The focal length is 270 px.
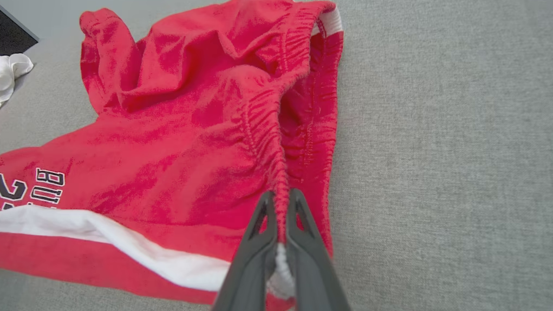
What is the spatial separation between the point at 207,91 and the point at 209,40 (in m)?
0.037

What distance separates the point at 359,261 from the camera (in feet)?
0.453

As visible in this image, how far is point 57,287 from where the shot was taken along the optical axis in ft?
0.623

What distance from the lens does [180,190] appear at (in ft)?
0.518

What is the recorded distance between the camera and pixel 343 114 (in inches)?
7.18

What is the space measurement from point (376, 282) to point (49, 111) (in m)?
0.384

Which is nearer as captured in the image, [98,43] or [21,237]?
[21,237]

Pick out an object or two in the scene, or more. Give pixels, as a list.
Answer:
- gathered waistband [278, 120]

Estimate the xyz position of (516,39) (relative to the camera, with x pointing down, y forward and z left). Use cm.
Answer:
(-8.0, 17.8, -16.6)

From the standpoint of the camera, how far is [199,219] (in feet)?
0.503

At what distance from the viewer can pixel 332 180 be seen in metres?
0.161

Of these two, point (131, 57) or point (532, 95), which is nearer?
point (532, 95)

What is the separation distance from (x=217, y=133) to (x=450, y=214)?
0.128 meters

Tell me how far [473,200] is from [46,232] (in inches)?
9.46

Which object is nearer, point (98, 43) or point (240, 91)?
point (240, 91)

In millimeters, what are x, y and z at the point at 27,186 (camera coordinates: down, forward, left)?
(22, 180, 172)

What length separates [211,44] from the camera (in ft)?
0.648

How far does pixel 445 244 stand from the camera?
5.11 inches
